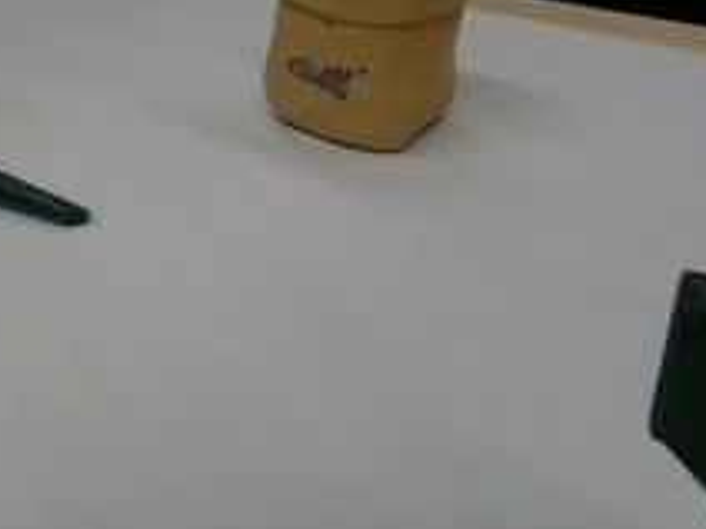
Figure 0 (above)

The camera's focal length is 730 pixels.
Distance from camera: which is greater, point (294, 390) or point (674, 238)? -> point (674, 238)
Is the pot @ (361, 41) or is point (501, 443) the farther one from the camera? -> pot @ (361, 41)
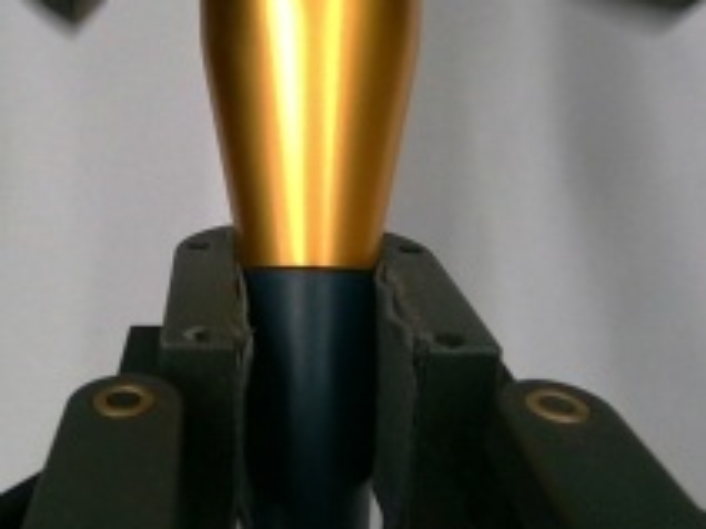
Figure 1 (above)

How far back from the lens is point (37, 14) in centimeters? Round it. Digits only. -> 18
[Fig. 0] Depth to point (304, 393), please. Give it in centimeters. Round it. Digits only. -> 21
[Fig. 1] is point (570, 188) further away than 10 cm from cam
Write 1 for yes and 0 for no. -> 1
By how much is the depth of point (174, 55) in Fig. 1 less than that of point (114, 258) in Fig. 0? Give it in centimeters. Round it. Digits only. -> 8
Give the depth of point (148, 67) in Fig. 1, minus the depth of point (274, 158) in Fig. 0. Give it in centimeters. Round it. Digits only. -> -14
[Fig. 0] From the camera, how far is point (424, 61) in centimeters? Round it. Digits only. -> 30
